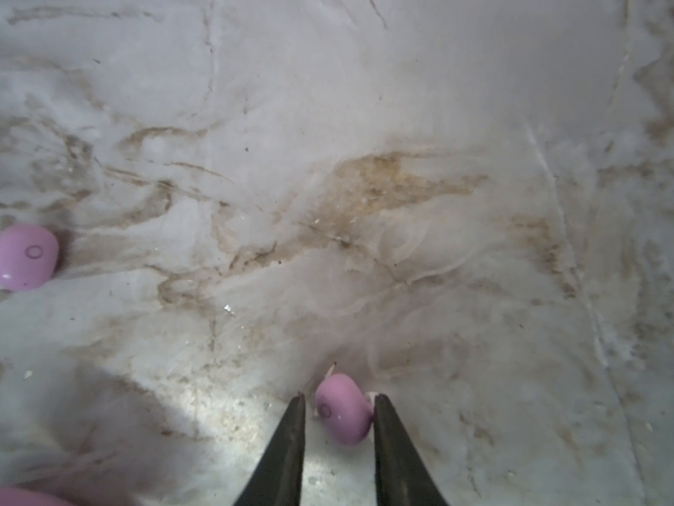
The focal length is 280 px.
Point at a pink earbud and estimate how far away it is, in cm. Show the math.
Pixel: (18, 266)
Edge pixels: (11, 290), (22, 224)
Span in pixels = sqrt((22 - 11)**2 + (290 - 224)**2) = 67 px
Physical span ~ 2.1 cm
Distance from the camera = focal length * physical span / span in pixels = 280 * 2.1 / 67 = 8.8 cm
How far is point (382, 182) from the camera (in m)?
0.105
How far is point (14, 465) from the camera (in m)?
0.105
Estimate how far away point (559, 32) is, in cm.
10.5
